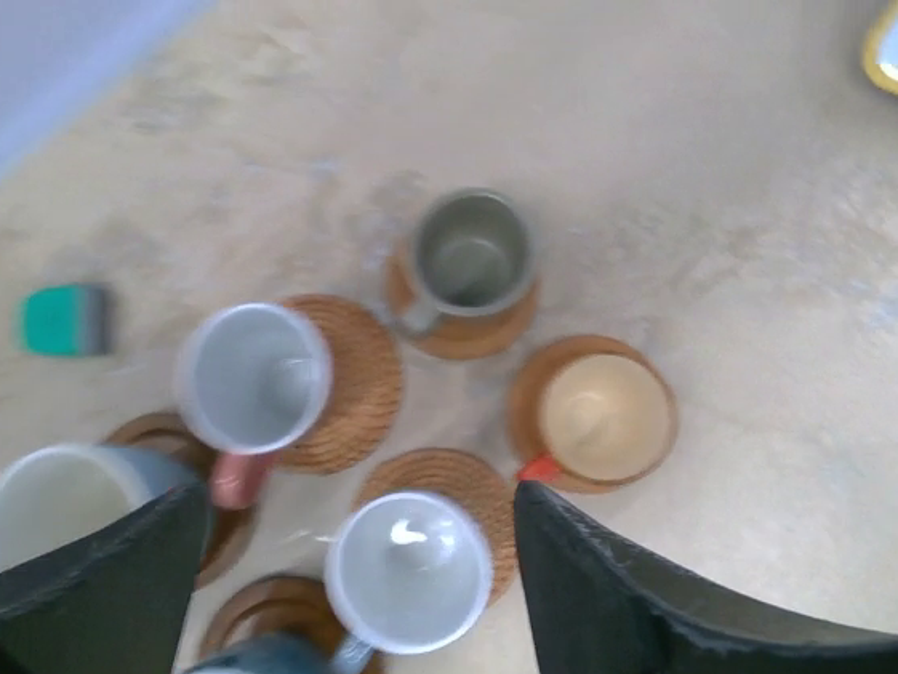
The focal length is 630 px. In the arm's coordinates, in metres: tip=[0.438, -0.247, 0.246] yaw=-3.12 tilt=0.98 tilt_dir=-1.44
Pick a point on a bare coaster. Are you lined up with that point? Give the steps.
Bare coaster: at (452, 473)
Going straight down, the gripper lands at: (414, 487)
Offset right in the picture ≈ 0.011 m
Offset up in the picture ≈ 0.007 m
Picture right, in the arm's axes = (cos(yaw), sin(yaw)) = (cos(-3.12), sin(-3.12)) = (-1.000, -0.022)
Picture up, in the arm's axes = (-sin(yaw), cos(yaw)) = (0.022, -1.000)
Move = offset right × picture right + offset up × picture up = 0.011 × (-1.000, -0.022) + 0.007 × (0.022, -1.000) = (-0.011, -0.007) m
New position = tip + move = (0.438, -0.247) + (-0.011, -0.007) = (0.427, -0.254) m
Length of the move = √((-0.011)² + (-0.007)²) = 0.013 m
Lined up (within 0.02 m)? 0.013 < 0.02, so yes
